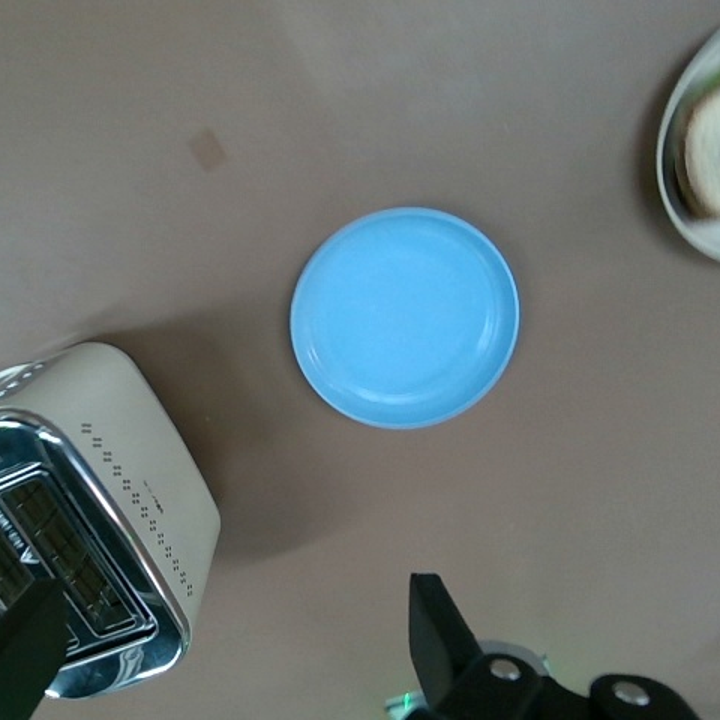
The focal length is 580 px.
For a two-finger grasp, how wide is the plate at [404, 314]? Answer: 19.9 centimeters.
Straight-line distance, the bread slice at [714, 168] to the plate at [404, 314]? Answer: 26.8 centimeters.
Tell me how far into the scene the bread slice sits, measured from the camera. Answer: 46.1 centimeters.
